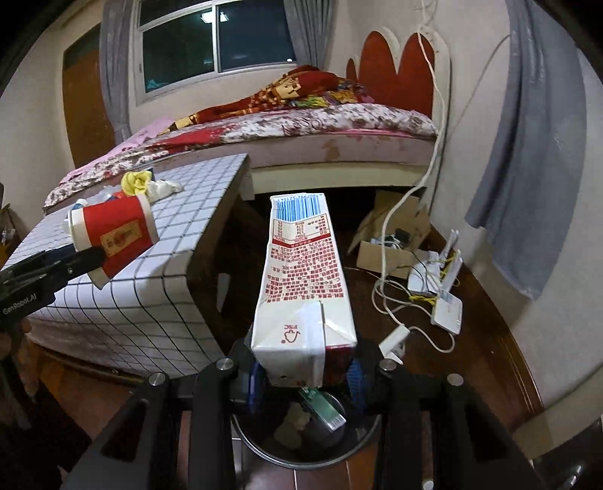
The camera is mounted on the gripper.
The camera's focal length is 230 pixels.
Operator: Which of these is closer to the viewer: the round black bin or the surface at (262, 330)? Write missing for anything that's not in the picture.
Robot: the surface at (262, 330)
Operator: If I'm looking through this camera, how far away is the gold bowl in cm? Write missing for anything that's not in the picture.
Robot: missing
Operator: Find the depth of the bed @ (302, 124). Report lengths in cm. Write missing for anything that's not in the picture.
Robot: 67.0 centimetres
